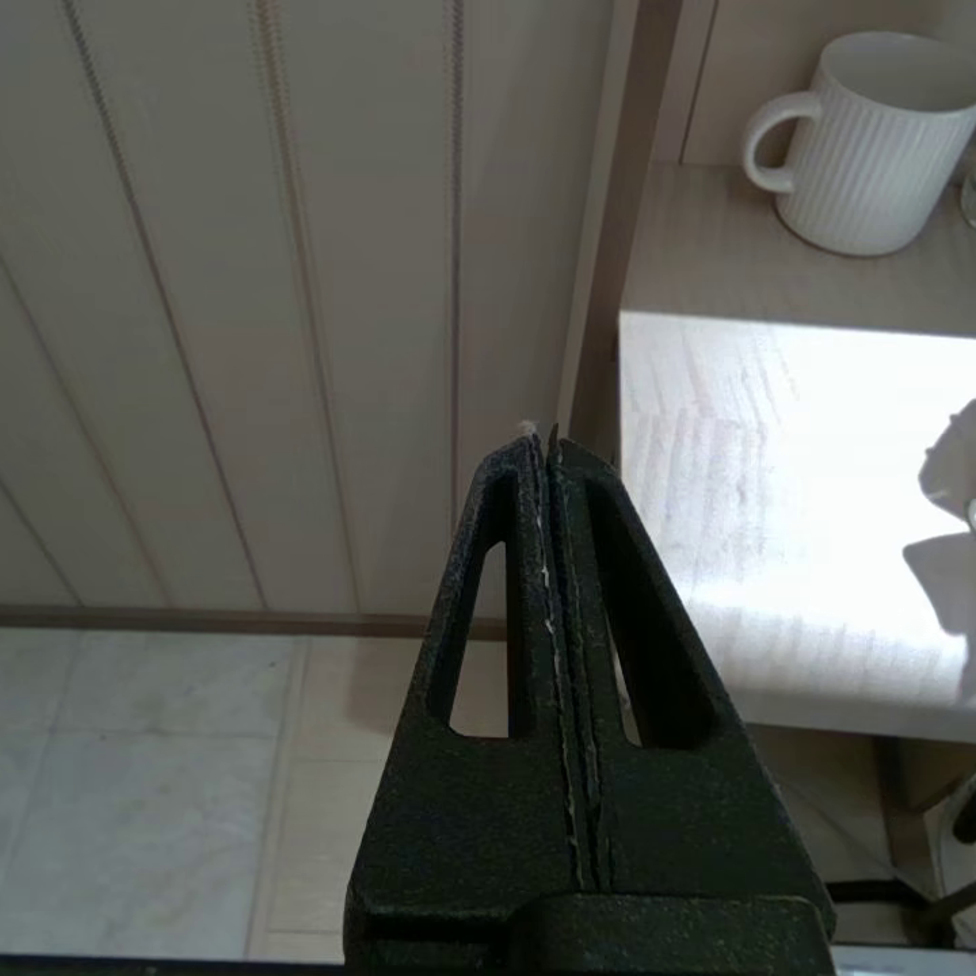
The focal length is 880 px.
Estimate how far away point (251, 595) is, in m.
1.079
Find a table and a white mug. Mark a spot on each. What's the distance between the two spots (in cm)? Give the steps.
Table: at (789, 448), depth ≈ 43.3 cm
White mug: at (870, 141), depth ≈ 47.9 cm
Gap across the image ≈ 18.2 cm
Depth gap = 47.9 − 43.3 = 4.6 cm
Total distance = √(gap across the image² + depth gap²) = √(18.2² + 4.6²) = 18.8 cm
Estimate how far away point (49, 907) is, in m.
1.001
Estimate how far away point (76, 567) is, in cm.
103.1
